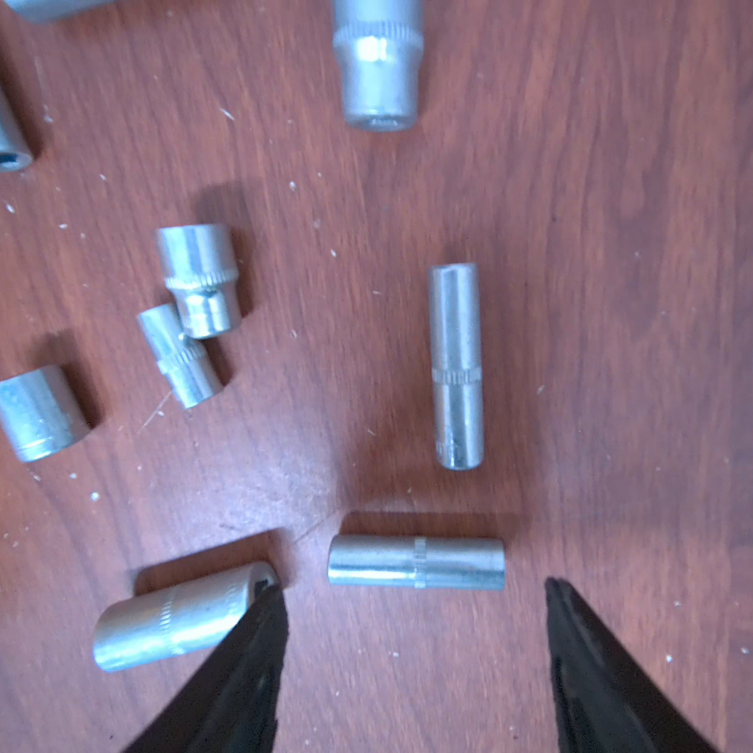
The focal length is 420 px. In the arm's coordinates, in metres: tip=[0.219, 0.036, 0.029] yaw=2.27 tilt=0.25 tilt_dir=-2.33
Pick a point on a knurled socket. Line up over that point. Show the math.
Knurled socket: pixel (415, 561)
Going straight down, the gripper lands at: (429, 574)
Error right in the picture ≈ -0.004 m
Error up in the picture ≈ 0.003 m
Picture right, in the arm's axes = (cos(yaw), sin(yaw)) = (cos(2.27), sin(2.27)) = (-0.644, 0.765)
Picture up, in the arm's axes = (-sin(yaw), cos(yaw)) = (-0.765, -0.644)
Move = error right * picture right + error up * picture up = -0.004 * (-0.644, 0.765) + 0.003 * (-0.765, -0.644) = (0.000, -0.005) m
Goal = tip + move = (0.219, 0.036) + (0.000, -0.005) = (0.219, 0.031) m
Length of the move = sqrt(0.000^2 + (-0.005)^2) = 0.005 m
Lined up to begin with (within 0.02 m)? 0.005 < 0.02, so yes
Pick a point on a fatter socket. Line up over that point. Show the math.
Fatter socket: pixel (164, 625)
Going straight down, the gripper lands at: (429, 574)
Error right in the picture ≈ -0.070 m
Error up in the picture ≈ -0.015 m
Picture right, in the arm's axes = (cos(yaw), sin(yaw)) = (cos(2.27), sin(2.27)) = (-0.644, 0.765)
Picture up, in the arm's axes = (-sin(yaw), cos(yaw)) = (-0.765, -0.644)
Move = error right * picture right + error up * picture up = -0.070 * (-0.644, 0.765) + (-0.015) * (-0.765, -0.644) = (0.057, -0.044) m
Goal = tip + move = (0.219, 0.036) + (0.057, -0.044) = (0.276, -0.008) m
Length of the move = sqrt(0.057^2 + (-0.044)^2) = 0.072 m
Lined up to begin with (within 0.02 m)? 0.072 >= 0.02, so no
